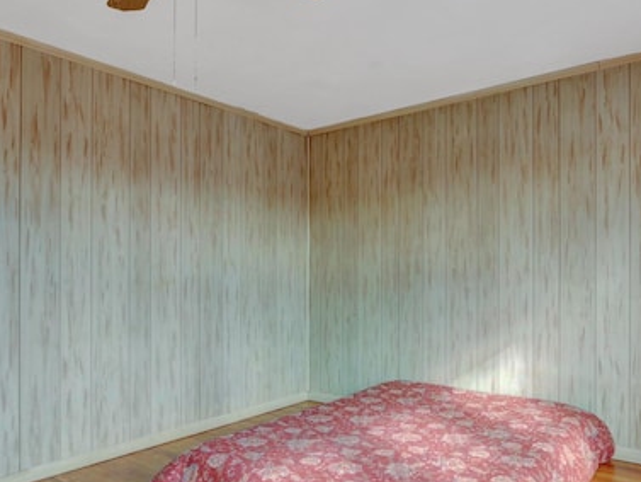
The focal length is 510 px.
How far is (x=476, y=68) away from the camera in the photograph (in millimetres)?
3375

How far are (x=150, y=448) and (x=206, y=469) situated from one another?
52.2 inches

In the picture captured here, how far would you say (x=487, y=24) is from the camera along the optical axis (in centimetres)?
279

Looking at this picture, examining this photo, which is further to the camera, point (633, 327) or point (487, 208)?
point (487, 208)

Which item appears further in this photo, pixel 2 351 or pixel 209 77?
pixel 209 77

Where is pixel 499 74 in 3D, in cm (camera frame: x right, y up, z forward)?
(120, 110, 345)

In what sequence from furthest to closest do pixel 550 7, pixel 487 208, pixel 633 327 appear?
pixel 487 208 → pixel 633 327 → pixel 550 7

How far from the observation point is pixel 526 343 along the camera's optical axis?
137 inches

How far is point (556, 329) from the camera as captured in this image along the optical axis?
11.0 feet

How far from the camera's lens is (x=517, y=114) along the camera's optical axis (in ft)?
11.9

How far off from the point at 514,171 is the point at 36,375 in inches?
132

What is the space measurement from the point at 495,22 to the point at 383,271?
84.2 inches

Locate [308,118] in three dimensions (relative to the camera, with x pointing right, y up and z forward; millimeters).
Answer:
(-96, 1045, 4500)

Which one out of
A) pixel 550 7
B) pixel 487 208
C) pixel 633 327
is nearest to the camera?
pixel 550 7

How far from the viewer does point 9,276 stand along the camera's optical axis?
292 cm

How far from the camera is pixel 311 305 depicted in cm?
479

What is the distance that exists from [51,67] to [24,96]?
257mm

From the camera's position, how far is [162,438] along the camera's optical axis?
3.54 meters

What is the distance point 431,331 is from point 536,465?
1.83 m

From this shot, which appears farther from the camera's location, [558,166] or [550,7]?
[558,166]

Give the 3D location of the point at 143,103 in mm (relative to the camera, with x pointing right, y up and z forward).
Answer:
(-1213, 938, 3643)

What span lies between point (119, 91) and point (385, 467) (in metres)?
2.87

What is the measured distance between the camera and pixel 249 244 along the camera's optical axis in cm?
432
